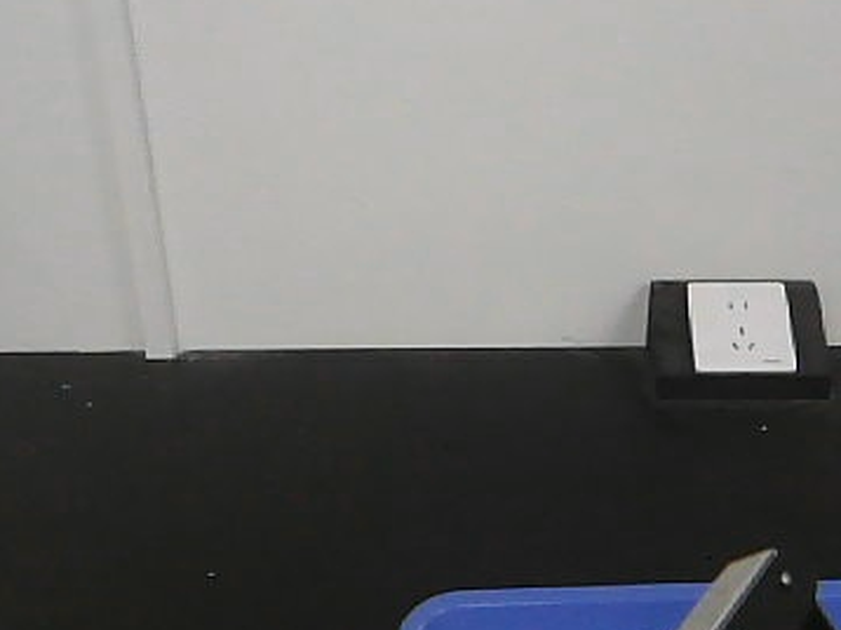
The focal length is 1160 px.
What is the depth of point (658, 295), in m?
1.019
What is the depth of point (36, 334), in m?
1.052
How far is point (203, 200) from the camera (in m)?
0.987
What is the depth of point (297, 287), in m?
1.021
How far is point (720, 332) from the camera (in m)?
0.975
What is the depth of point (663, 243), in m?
1.014
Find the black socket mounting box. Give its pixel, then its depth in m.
(710, 342), 0.969 m
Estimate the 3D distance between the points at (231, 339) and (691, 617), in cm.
51.7
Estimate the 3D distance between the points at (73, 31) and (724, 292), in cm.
58.1
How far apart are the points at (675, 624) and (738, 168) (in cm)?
41.2
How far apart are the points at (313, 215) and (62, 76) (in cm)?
23.1
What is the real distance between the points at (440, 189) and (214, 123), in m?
0.194
